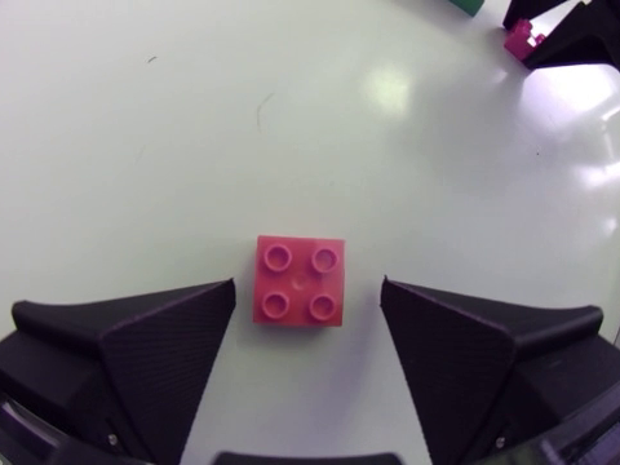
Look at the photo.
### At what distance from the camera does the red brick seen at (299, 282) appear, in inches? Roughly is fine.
4

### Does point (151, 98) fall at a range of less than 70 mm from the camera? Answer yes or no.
no

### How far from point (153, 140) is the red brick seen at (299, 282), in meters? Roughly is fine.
0.10

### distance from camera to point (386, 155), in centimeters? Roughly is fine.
13

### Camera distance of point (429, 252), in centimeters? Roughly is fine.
13

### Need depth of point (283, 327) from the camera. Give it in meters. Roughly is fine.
0.12

